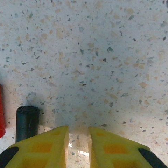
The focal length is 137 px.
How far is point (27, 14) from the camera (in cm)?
8.4
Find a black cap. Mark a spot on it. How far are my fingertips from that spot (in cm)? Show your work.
Where the fingertips would meet: pixel (77, 133), depth ~ 9.3 cm
Black cap: pixel (27, 122), depth ~ 8.8 cm
Ahead = object depth - fingertip depth = 8.8 - 9.3 = -0.5 cm
Right of the fingertips ~ -3.3 cm
Down from the fingertips ~ -0.9 cm
Distance = sqrt(ahead**2 + right**2 + down**2) = sqrt((-0.5)**2 + (-3.3)**2 + (-0.9)**2) = 3.5 cm
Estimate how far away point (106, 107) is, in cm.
8.9
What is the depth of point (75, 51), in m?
0.084
